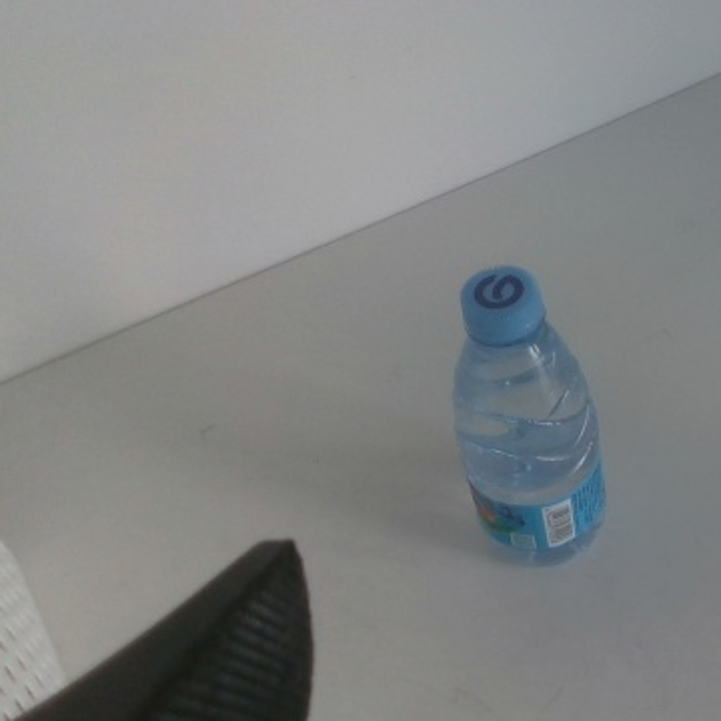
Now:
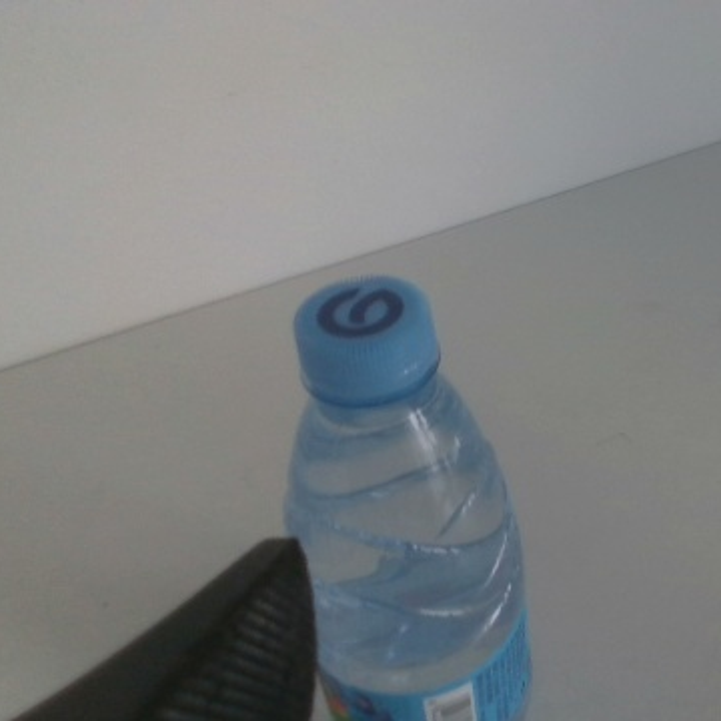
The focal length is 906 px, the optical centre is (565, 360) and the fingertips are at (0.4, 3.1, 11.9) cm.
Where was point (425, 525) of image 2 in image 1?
[540, 409]
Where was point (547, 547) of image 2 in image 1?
[616, 411]
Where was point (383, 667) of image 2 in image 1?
[516, 490]
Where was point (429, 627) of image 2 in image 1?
[543, 467]
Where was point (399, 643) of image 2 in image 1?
[525, 476]
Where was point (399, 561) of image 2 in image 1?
[522, 428]
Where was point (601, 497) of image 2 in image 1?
[654, 375]
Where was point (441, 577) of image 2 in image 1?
[549, 438]
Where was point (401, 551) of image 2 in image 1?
[523, 423]
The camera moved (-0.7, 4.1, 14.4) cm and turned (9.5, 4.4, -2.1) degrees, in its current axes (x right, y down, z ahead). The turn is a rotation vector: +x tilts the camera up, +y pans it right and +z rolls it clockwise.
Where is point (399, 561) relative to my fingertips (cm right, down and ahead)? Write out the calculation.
In image 1: (522, 428)
Lens distortion: small
With the camera's turn undone = (522, 428) rotated by (-9.5, -4.4, 2.1) degrees = (444, 580)
Disparity in x = 444 - 399 = 45 px
Pixels from centre = 444 - 565 = -121 px
Depth = (focal length * move right - pixels from centre * move ahead) / disparity = (906 * (-0.7) - (-121) * 14.4) / 45 = (-634.2 - (-1742.4)) / 45 = 1108.2 / 45 = 24.6 cm
Right of the camera = (x - centre x) * depth / focal length = (399 - 565) * 24.6 / 906 = -4.5 cm
Down from the camera = (y - centre y) * depth / focal length = (561 - 360) * 24.6 / 906 = 5.5 cm
Offset = (right, down, depth) - fingertips = (-4.5, 5.5, 24.6) - (0.4, 3.1, 11.9) = (-4.9, 2.4, 12.7) cm
Between the fingers? no
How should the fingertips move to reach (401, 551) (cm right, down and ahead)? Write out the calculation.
In image 1: (523, 423)
Lens distortion: small
With the camera's turn undone = (523, 423) rotated by (-9.5, -4.4, 2.1) degrees = (446, 575)
Disparity in x = 446 - 401 = 45 px
Pixels from centre = 446 - 565 = -119 px
Depth = (focal length * move right - pixels from centre * move ahead) / disparity = (906 * (-0.7) - (-119) * 14.4) / 45 = (-634.2 - (-1713.6)) / 45 = 1079.4 / 45 = 24.0 cm
Right of the camera = (x - centre x) * depth / focal length = (401 - 565) * 24.0 / 906 = -4.3 cm
Down from the camera = (y - centre y) * depth / focal length = (551 - 360) * 24.0 / 906 = 5.1 cm
Offset = (right, down, depth) - fingertips = (-4.3, 5.1, 24.0) - (0.4, 3.1, 11.9) = (-4.7, 2.0, 12.1) cm
Between the fingers? no
